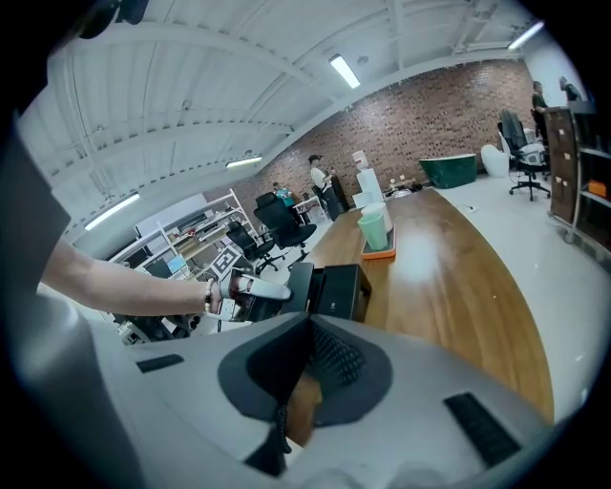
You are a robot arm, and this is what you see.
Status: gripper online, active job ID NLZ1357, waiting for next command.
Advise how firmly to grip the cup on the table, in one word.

Gently

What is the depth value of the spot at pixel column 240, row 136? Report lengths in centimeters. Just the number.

258

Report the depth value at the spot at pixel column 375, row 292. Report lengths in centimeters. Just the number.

27

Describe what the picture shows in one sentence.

A fisheye view of a workshop-like room shows a gripper near a wooden table with a cup and a black box-like object on it, an arm reaching in from the left, and office chairs and people in the background.

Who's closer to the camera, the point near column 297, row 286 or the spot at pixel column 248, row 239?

point near column 297, row 286

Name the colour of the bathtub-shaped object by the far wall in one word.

Green

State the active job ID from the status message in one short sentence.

The active job ID is NLZ1357.

